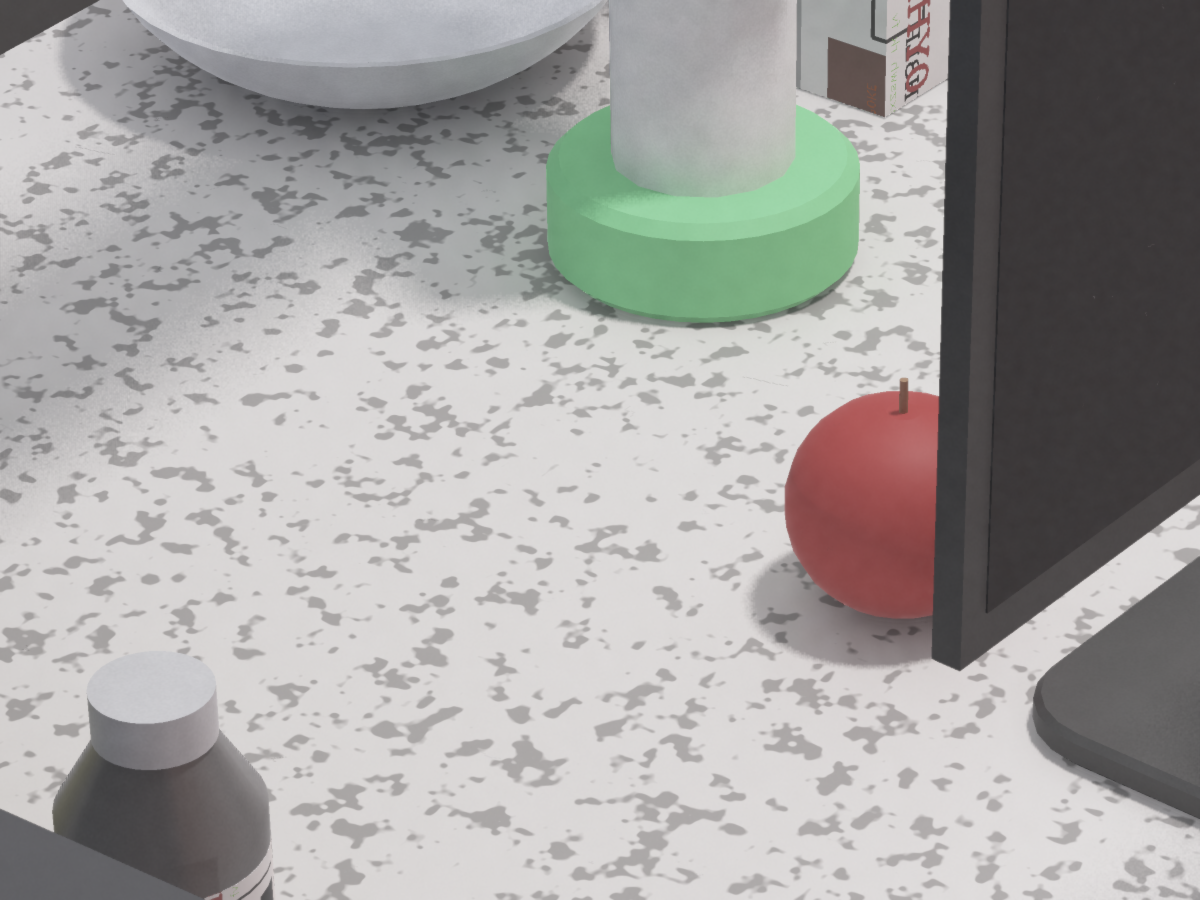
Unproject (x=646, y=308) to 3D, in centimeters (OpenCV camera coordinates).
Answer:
(1.4, -4.4, 142.8)

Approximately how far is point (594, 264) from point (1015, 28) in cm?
48.6

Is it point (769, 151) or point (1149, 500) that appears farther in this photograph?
point (769, 151)

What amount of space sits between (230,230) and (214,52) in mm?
65

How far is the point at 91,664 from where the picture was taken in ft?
4.178

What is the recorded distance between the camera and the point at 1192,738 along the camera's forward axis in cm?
121.8

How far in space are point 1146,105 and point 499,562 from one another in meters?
0.358

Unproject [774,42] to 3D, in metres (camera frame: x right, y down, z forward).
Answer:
(0.053, -0.125, 1.411)

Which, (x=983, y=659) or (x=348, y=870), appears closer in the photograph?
(x=348, y=870)

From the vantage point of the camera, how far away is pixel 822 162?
144.6 centimetres

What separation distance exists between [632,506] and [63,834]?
0.304 metres

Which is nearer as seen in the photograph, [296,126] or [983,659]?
[983,659]

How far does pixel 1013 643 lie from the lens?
1276 mm

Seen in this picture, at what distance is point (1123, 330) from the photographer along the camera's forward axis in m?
1.033

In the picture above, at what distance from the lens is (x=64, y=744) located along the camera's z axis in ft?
4.071

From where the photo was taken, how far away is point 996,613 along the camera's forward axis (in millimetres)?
1032

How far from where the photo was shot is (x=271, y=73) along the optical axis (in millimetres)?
1510
